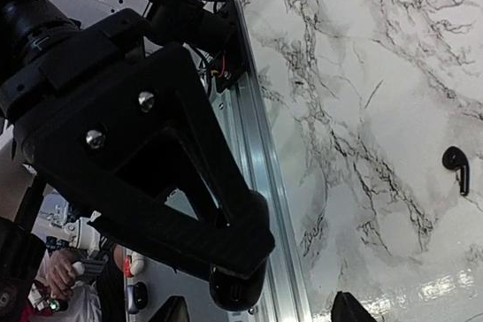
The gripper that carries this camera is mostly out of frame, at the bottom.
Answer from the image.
lateral correction for the tiny black earbud at [455, 160] = right
fingertip plane to the tiny black earbud at [455, 160] = 88 mm
